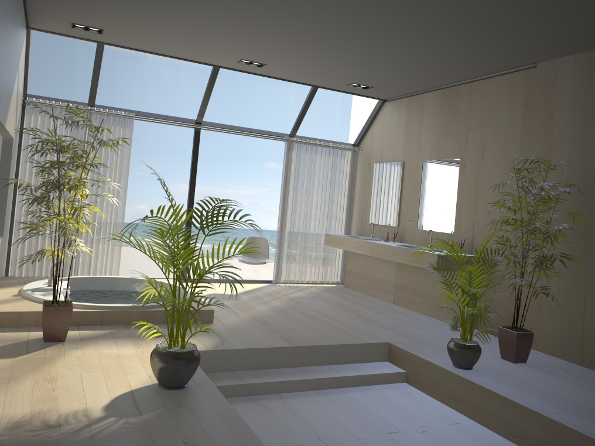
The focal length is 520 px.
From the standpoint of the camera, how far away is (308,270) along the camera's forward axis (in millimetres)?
7596

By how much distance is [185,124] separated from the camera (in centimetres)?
662

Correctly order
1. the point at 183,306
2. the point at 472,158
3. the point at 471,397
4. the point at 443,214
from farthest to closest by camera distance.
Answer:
1. the point at 443,214
2. the point at 472,158
3. the point at 471,397
4. the point at 183,306

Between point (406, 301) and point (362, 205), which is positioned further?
point (362, 205)

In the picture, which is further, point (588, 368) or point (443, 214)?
point (443, 214)

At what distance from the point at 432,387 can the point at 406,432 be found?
78 centimetres

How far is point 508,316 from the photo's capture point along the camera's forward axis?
5.21 meters

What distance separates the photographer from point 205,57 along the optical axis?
232 inches

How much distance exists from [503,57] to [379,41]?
1.24m

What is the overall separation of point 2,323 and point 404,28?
4.06m

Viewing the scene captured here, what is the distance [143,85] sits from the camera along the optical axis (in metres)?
16.3

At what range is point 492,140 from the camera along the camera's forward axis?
550 cm

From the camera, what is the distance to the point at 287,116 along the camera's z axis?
1763 centimetres

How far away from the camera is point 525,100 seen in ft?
16.9

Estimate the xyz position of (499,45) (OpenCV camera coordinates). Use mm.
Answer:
(1830, -1606, 4598)

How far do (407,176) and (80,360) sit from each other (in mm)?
4609

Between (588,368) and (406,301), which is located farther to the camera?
(406,301)

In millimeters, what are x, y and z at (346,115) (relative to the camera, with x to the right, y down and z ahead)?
(1705, -3764, 17873)

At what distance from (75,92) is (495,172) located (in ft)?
44.7

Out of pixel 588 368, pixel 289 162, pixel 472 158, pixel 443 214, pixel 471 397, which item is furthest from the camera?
pixel 289 162

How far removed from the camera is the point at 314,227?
24.8 feet

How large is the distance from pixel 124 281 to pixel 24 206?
1.45 m

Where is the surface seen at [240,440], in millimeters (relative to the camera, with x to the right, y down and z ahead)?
(-275, 1047, 2570)
